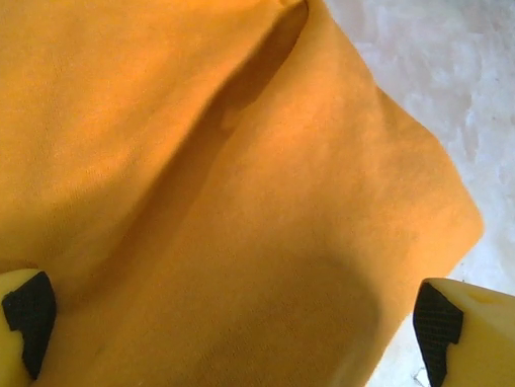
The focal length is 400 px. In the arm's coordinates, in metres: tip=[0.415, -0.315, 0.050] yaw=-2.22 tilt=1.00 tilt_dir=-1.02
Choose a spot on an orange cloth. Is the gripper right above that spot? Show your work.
Orange cloth: at (151, 125)
Where the gripper would land: (211, 298)
Gap right in the picture ≈ -0.019 m
Gap up in the picture ≈ 0.048 m
Picture right, in the arm's axes = (cos(yaw), sin(yaw)) = (cos(-2.22), sin(-2.22)) = (-0.605, -0.797)
Picture up, in the arm's axes = (-sin(yaw), cos(yaw)) = (0.797, -0.605)
Move = gap right × picture right + gap up × picture up = -0.019 × (-0.605, -0.797) + 0.048 × (0.797, -0.605) = (0.050, -0.014) m
Goal = tip + move = (0.415, -0.315) + (0.050, -0.014) = (0.465, -0.329) m
Length of the move = √(0.050² + (-0.014)²) = 0.052 m
Lined up (within 0.02 m)? 0.052 ≥ 0.02, so no
